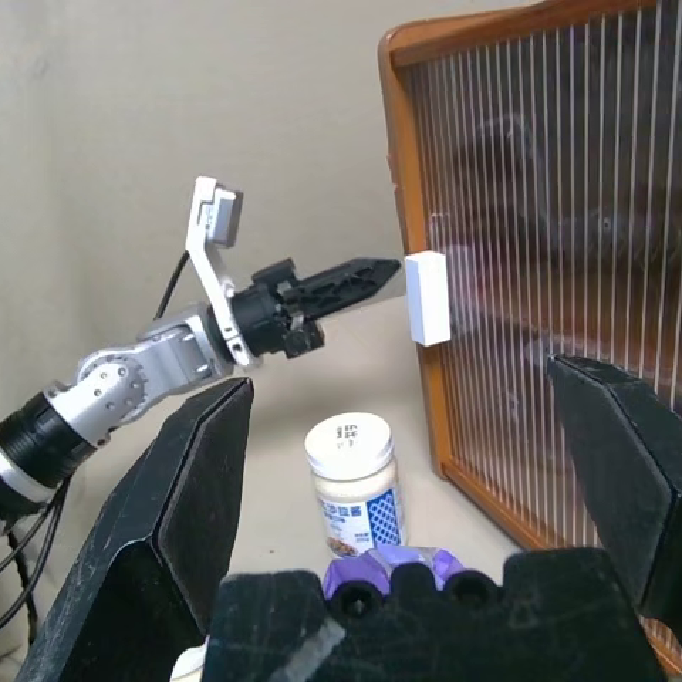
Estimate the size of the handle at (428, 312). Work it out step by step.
Actual span ≈ 6.3 cm
Opposite edges: (425, 252), (430, 345)
Apparent span = √((430 - 425)² + (345 - 252)²) = 93 px
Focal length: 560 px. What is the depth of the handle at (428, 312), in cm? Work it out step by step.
Depth = focal length × actual span / apparent span = 560 × 6.3 / 93 = 37.9 cm
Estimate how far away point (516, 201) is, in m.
0.282
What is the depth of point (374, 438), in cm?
34.7
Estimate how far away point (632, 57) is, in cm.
19.9
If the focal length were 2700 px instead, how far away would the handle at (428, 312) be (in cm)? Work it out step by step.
Depth = focal length × actual span / apparent span = 2700 × 6.3 / 93 = 182.9 cm
